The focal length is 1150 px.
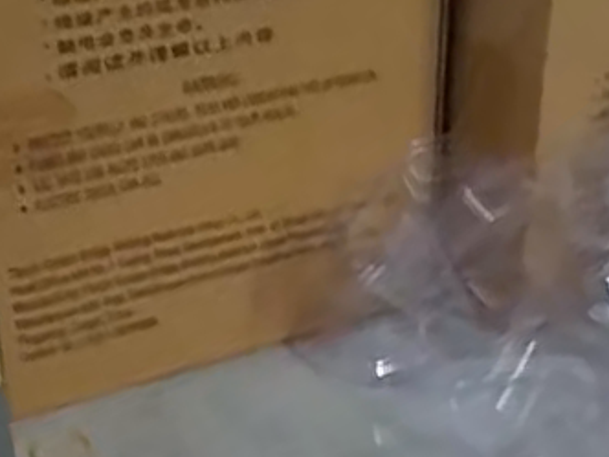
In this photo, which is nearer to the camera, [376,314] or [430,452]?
[430,452]

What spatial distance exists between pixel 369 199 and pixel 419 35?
96 mm

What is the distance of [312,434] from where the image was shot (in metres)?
0.603

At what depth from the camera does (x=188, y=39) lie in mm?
563

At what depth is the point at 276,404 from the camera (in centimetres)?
62.6

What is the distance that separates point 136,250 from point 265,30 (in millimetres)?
133

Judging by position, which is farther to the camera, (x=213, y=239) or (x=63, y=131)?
(x=213, y=239)

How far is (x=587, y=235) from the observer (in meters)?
0.639

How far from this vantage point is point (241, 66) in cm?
58.4

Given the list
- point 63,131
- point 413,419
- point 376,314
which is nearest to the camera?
point 63,131

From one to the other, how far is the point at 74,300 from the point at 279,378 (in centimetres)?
12.6

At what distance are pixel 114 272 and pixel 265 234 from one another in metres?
0.088

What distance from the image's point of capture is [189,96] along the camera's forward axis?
0.577 metres

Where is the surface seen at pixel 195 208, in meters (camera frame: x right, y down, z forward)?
(-0.058, -0.011, 0.607)

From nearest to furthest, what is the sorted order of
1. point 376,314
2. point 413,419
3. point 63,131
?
point 63,131
point 413,419
point 376,314

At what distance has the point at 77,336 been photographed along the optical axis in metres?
0.610

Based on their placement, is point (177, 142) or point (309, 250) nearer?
point (177, 142)

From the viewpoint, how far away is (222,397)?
0.632 m

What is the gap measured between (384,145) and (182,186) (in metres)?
0.118

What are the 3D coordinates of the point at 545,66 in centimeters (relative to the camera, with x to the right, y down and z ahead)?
(12.5, -8.4, 60.4)

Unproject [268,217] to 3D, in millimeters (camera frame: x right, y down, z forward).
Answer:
(-20, -6, 635)

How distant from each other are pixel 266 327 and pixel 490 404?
140 millimetres

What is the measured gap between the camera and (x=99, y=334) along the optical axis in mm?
616
